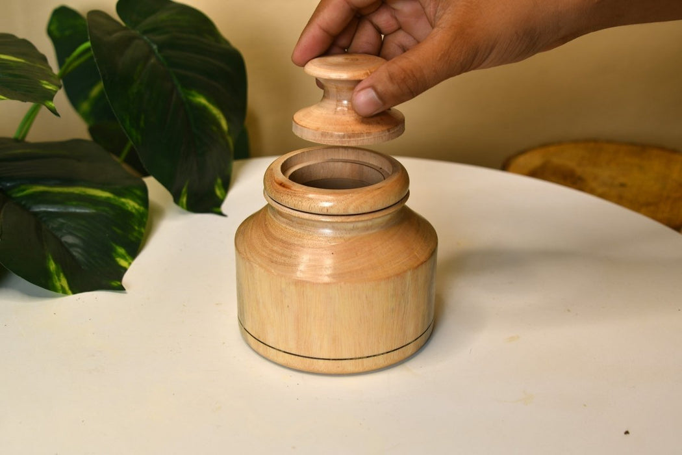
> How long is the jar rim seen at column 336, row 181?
The longest visible dimension of the jar rim seen at column 336, row 181 is 7.7 cm.
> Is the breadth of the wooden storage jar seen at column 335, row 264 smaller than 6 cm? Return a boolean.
false
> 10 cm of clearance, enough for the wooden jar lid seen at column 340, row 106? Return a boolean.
true
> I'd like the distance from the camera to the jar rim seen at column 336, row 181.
The picture puts the jar rim seen at column 336, row 181 at a depth of 61.3 cm.
